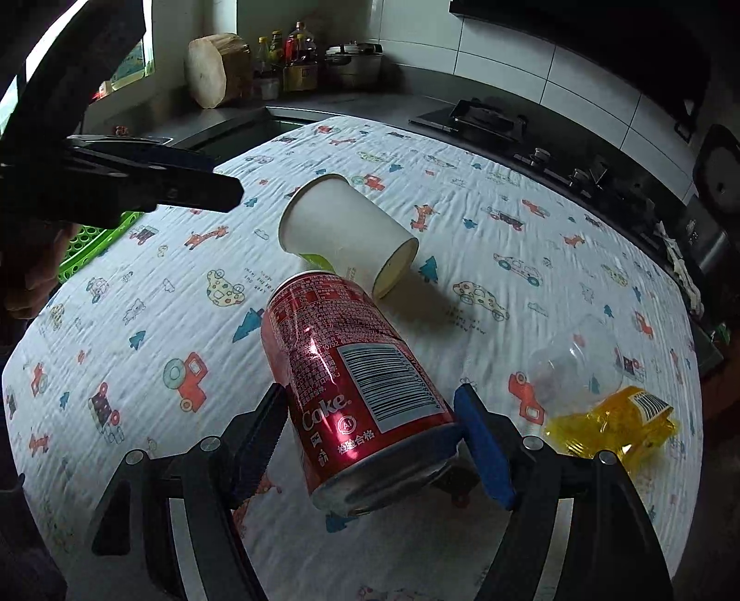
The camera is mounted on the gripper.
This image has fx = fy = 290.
[request] Okay, the surface at (560, 392) versus the surface at (572, 217): which one's closer to the camera?
[reply] The surface at (560, 392)
[request] Okay, the surface at (225, 187) versus the surface at (453, 127): which one's closer to the camera?
[reply] The surface at (225, 187)
[request] Okay, the surface at (528, 414) versus the surface at (480, 205): which one's closer to the camera?
[reply] The surface at (528, 414)
[request] Need depth of the surface at (209, 363) from the camera. Report lengths in centimeters.
[reply] 17.1cm
[request] Tell me how far it is between the surface at (572, 217) and the surface at (225, 187). Report lengths in centimeters.
[reply] 44.9cm
[request] Could you tell me how far apart the surface at (209, 363) and the surface at (528, 414) really are, in centimeters?
[reply] 22.0cm
[request] Please determine how far apart the surface at (560, 392) and the surface at (453, 127) are. Report lengths in centimeters.
[reply] 64.9cm
